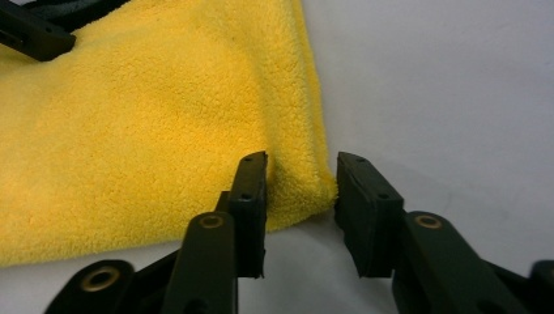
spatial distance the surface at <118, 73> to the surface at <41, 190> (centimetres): 7
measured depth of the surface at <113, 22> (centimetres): 18
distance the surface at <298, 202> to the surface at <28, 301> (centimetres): 12
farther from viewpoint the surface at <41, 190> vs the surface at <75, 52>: surface at <75, 52>
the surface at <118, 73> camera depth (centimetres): 15
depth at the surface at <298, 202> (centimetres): 10
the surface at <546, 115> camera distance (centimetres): 12
